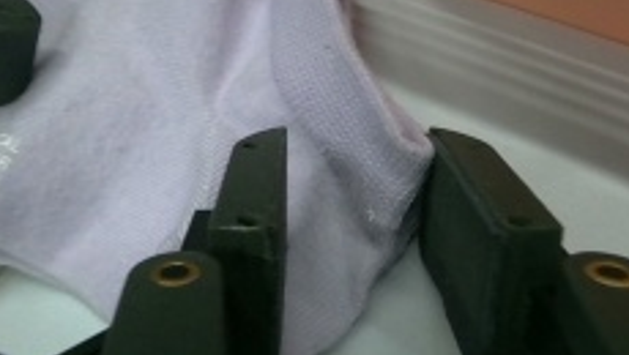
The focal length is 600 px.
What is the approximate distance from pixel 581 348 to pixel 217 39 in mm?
82

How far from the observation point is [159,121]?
109 millimetres

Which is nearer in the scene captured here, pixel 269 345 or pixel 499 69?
pixel 269 345

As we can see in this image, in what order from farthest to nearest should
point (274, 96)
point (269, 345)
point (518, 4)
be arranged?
point (518, 4)
point (274, 96)
point (269, 345)

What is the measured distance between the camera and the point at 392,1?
14.0 centimetres

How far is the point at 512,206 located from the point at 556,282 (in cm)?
1.0

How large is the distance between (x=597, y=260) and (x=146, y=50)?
0.087 meters

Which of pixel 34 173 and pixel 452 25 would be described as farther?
pixel 452 25

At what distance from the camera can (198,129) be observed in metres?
0.106

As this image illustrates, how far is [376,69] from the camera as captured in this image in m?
0.132

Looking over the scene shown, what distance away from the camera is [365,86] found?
0.305ft

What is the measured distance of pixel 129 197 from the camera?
104mm

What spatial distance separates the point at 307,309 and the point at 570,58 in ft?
0.256

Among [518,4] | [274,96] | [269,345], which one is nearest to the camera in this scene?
[269,345]

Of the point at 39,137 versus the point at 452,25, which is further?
the point at 452,25

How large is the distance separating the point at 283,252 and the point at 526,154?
0.203 ft

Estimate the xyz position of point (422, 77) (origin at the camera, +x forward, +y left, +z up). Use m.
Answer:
(0.129, -0.024, 0.022)

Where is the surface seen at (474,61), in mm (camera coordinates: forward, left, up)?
(128, -35, 25)

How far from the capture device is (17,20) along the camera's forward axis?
0.103 m

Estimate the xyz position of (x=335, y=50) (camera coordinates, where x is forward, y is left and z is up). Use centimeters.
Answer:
(9.6, -0.3, 2.1)

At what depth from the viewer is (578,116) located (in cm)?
11.8

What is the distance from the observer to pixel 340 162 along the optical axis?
96 mm

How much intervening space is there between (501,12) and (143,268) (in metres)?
0.101
